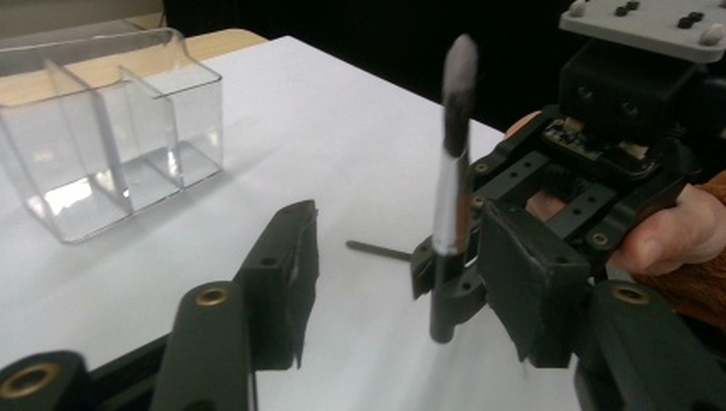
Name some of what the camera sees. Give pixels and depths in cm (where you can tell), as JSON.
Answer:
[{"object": "brush", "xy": [449, 172], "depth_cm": 10.4}, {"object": "clear box", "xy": [105, 129]}]

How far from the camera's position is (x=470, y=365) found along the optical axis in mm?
241

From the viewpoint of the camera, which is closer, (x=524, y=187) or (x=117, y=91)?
(x=524, y=187)

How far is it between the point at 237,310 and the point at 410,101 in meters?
0.475

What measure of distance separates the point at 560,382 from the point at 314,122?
12.91 inches

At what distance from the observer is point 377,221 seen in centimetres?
32.0

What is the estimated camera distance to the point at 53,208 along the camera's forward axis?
21.9cm

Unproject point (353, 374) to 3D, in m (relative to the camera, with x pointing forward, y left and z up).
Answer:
(0.221, 0.006, -0.100)

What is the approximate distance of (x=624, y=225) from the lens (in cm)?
14.6

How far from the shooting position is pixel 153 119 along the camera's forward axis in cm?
23.8

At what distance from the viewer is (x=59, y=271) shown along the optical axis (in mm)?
226

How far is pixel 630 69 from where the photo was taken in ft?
0.470

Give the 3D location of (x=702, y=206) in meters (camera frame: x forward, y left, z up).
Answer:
(0.171, -0.157, 0.000)

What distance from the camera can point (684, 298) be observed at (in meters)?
0.230

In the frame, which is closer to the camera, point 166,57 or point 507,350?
point 507,350

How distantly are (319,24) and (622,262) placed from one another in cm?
112.0

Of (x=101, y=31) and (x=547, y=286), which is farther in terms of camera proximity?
(x=101, y=31)

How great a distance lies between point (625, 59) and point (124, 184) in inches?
11.29
